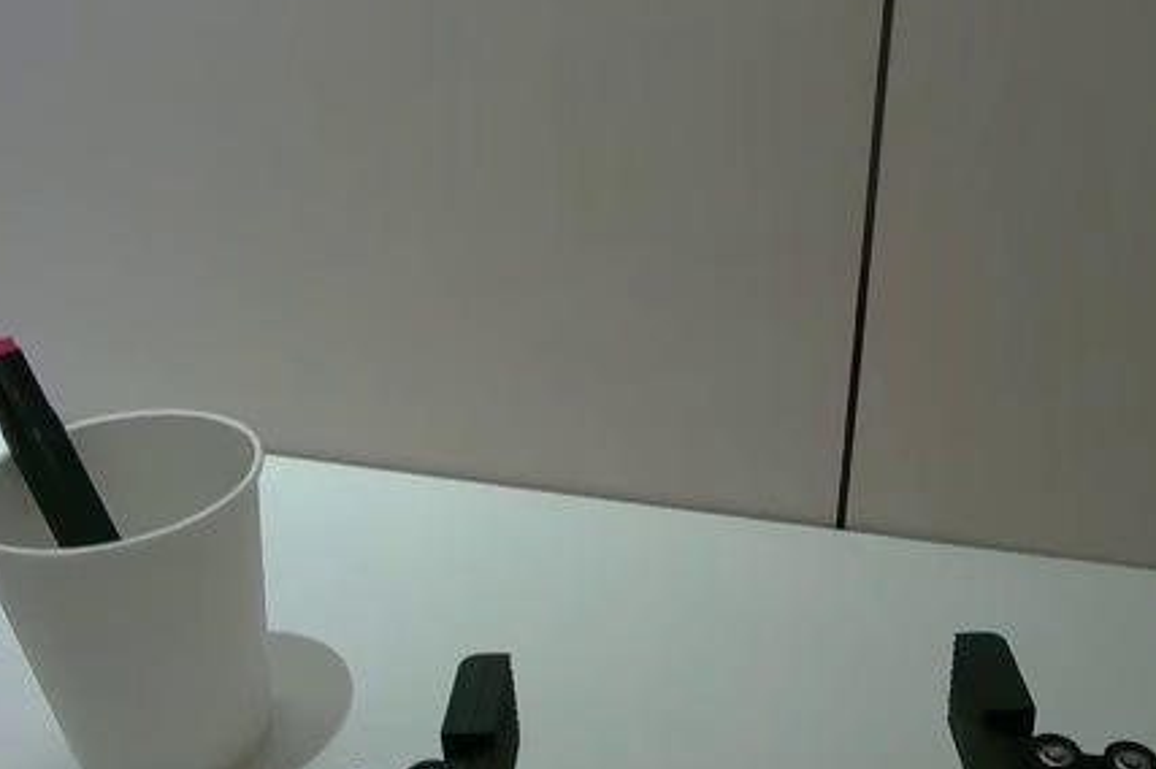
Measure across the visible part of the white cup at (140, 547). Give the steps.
Actual span ≈ 12.9 cm
Edge pixels: (76, 425), (247, 751)
Apparent span = √((247 − 76)² + (751 − 425)²) = 368 px
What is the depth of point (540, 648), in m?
0.443
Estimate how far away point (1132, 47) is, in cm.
41.0
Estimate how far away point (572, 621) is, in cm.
45.9
